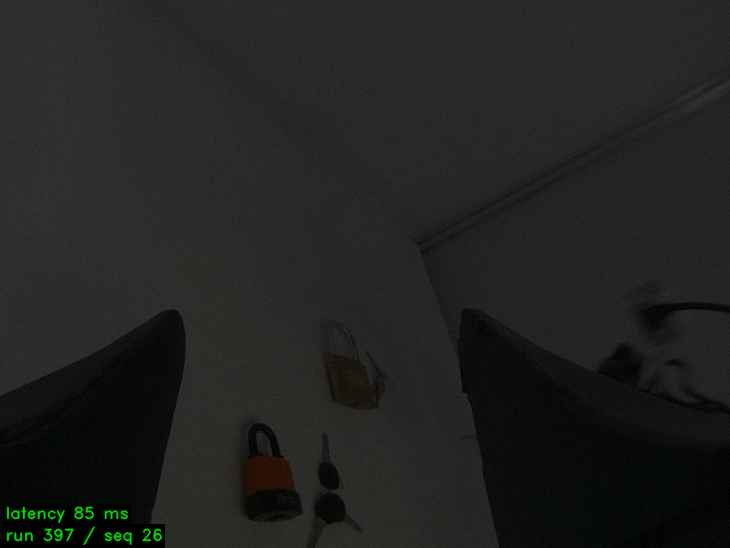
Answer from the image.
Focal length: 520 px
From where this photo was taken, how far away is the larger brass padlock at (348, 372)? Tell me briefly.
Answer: About 56.3 cm.
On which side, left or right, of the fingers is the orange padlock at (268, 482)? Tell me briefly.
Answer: I'd say left.
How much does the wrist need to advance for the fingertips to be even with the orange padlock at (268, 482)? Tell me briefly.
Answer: 3.5 cm more.
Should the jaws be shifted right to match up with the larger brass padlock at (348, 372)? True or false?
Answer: True
